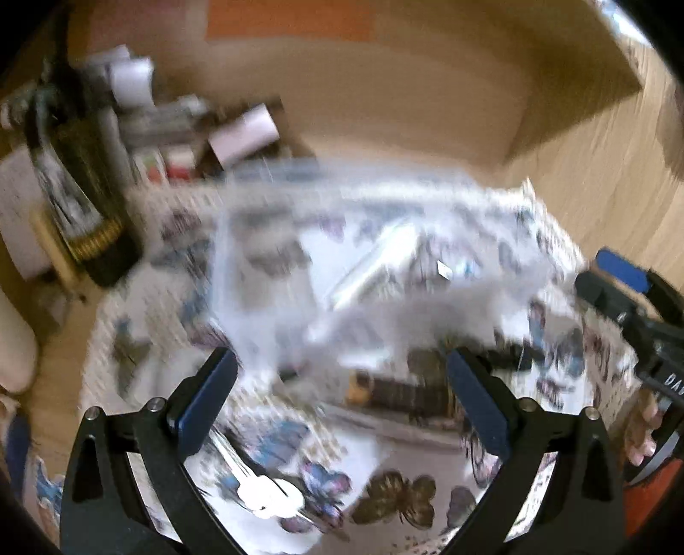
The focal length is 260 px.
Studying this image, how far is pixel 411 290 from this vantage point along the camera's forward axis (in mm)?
235

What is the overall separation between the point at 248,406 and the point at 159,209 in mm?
215

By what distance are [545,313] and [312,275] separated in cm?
27.1

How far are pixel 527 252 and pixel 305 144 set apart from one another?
0.357 metres

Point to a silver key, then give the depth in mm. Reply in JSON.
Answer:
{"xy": [265, 495], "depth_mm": 109}

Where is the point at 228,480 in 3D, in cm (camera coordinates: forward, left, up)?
(11.1, 6.8, -12.3)

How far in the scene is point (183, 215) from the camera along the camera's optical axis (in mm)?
231

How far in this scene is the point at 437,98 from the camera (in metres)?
0.312

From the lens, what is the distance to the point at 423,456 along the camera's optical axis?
139mm

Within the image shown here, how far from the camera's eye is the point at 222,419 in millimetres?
137

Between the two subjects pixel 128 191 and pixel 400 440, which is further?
pixel 128 191

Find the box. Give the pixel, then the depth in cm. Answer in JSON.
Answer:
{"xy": [265, 265], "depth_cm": 22.9}

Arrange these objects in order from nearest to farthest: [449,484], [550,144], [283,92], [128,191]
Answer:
[449,484], [128,191], [283,92], [550,144]

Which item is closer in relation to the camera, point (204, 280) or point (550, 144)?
point (204, 280)

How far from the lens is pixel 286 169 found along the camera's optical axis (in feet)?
0.712

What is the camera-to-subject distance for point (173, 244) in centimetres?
21.6

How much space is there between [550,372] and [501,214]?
0.907 ft

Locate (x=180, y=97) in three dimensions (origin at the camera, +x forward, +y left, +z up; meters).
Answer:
(0.226, 0.203, 0.224)

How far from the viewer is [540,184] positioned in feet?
1.129
